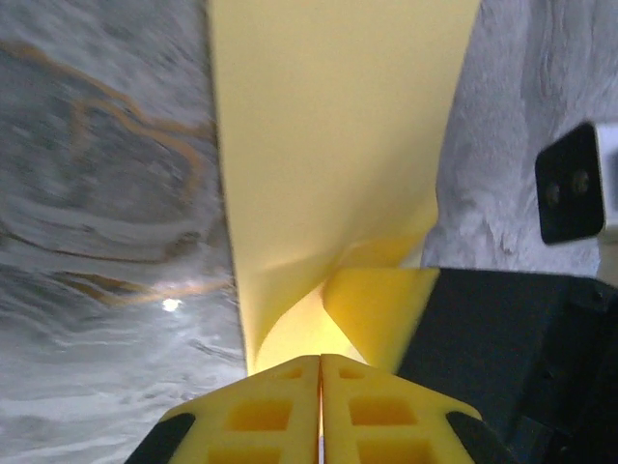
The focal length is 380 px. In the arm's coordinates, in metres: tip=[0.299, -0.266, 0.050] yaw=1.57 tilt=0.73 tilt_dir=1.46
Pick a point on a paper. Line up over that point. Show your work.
Paper: pixel (328, 145)
Going straight down, the gripper lands at: (242, 304)
Gap right in the image ≈ 0.035 m
Gap up in the image ≈ 0.043 m
Image right, in the arm's axes = (cos(yaw), sin(yaw)) = (cos(1.57), sin(1.57)) = (0.001, 1.000)
Image up, in the arm's axes = (-sin(yaw), cos(yaw)) = (-1.000, 0.001)
Move = gap right * image right + gap up * image up = 0.035 * (0.001, 1.000) + 0.043 * (-1.000, 0.001) = (-0.043, 0.035) m
New position = tip + move = (0.299, -0.266) + (-0.043, 0.035) = (0.256, -0.231) m
Length of the move = sqrt((-0.043)^2 + 0.035^2) = 0.055 m
Lined up before the move (within 0.02 m)? 0.055 >= 0.02, so no
